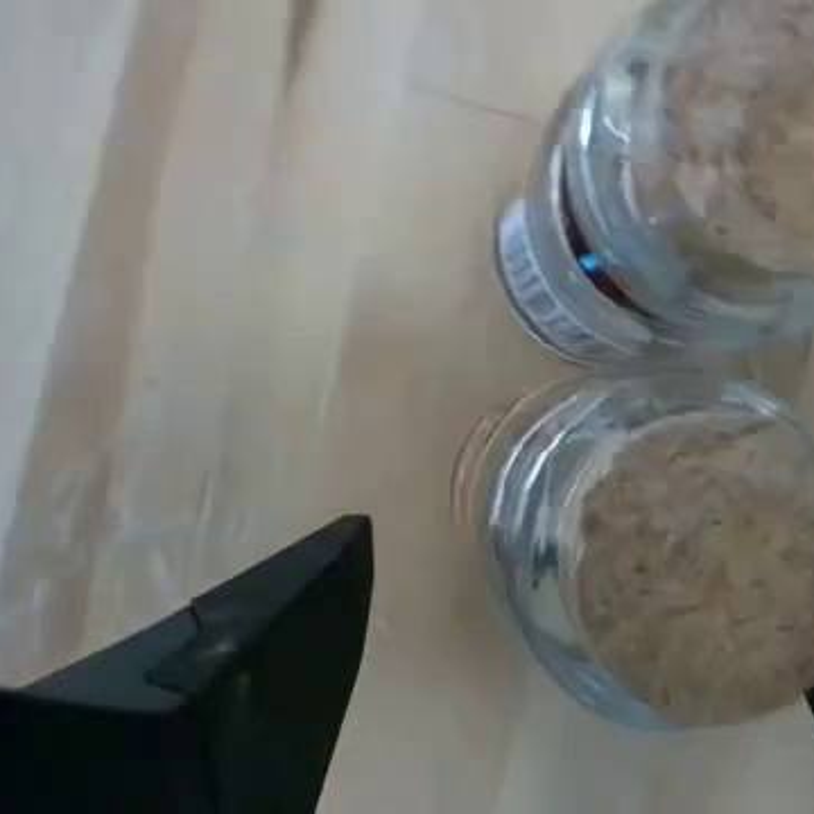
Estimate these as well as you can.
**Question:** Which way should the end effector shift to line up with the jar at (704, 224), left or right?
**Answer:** right

